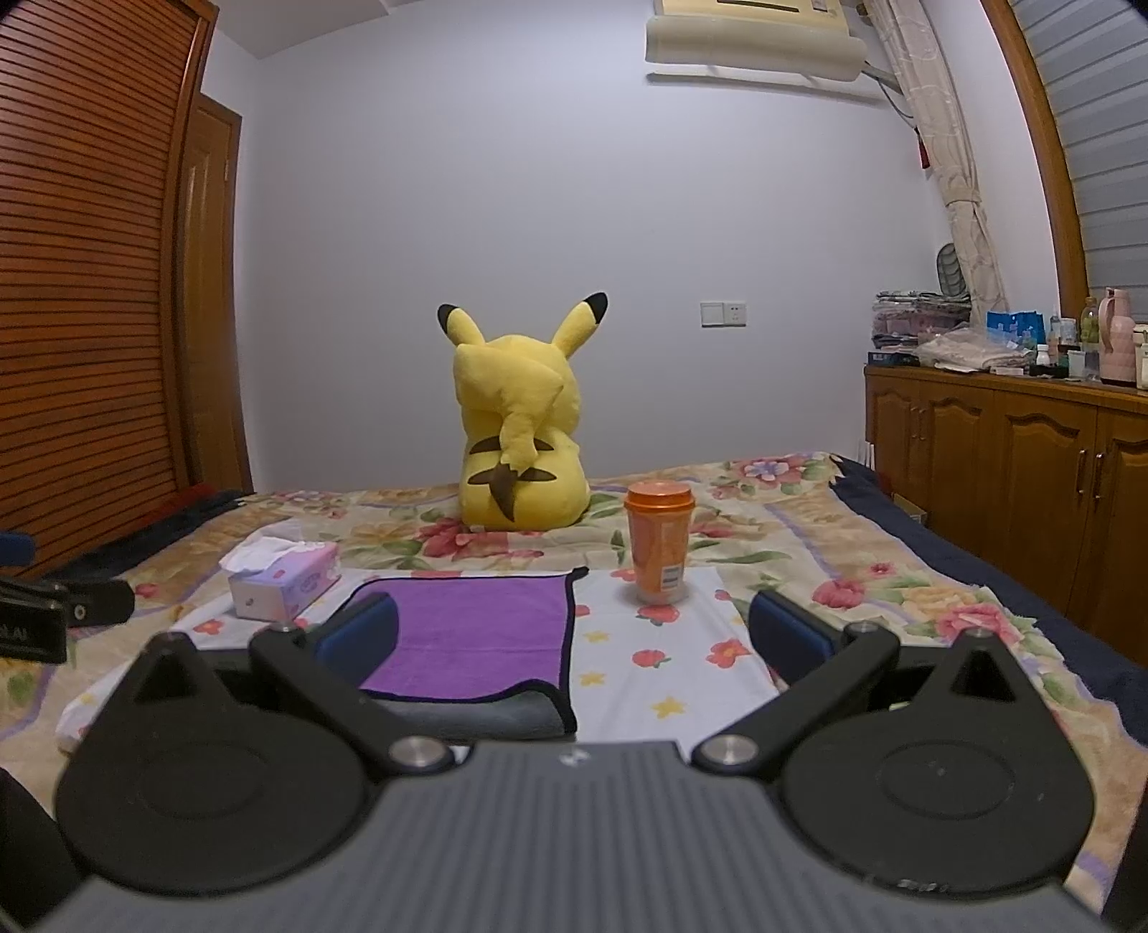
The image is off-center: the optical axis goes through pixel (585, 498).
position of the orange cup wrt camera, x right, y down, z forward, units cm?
8.7, 4.0, 57.0
